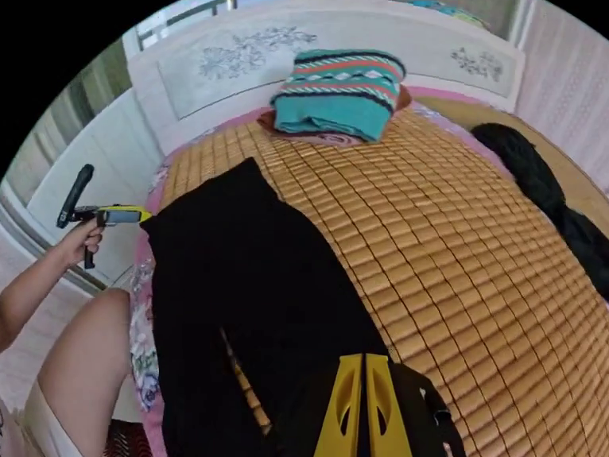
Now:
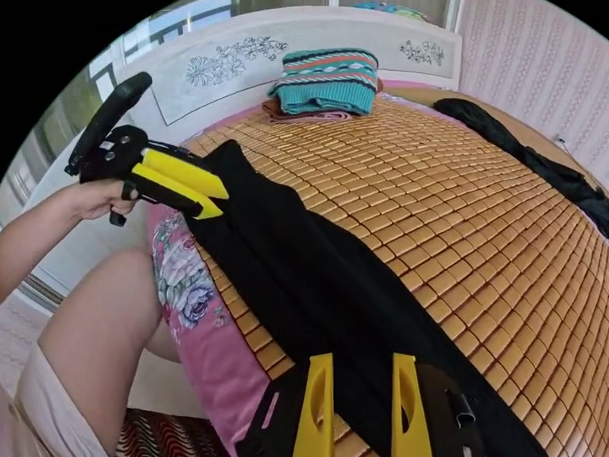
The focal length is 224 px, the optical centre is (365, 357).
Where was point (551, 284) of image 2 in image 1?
[502, 452]
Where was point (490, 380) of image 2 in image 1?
out of view
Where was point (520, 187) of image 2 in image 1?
[538, 283]
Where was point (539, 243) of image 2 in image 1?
[519, 388]
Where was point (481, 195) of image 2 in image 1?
[468, 304]
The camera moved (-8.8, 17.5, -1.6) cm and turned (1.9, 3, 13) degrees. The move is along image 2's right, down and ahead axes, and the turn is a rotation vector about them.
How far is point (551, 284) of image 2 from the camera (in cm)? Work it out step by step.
Same point in image 1: (502, 452)
Lens distortion: too large to triangulate
Depth by eye ≈ 23.0 cm
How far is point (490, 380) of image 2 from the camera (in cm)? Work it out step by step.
Same point in image 1: out of view, so can't triangulate
Depth by eye ≈ 18.7 cm
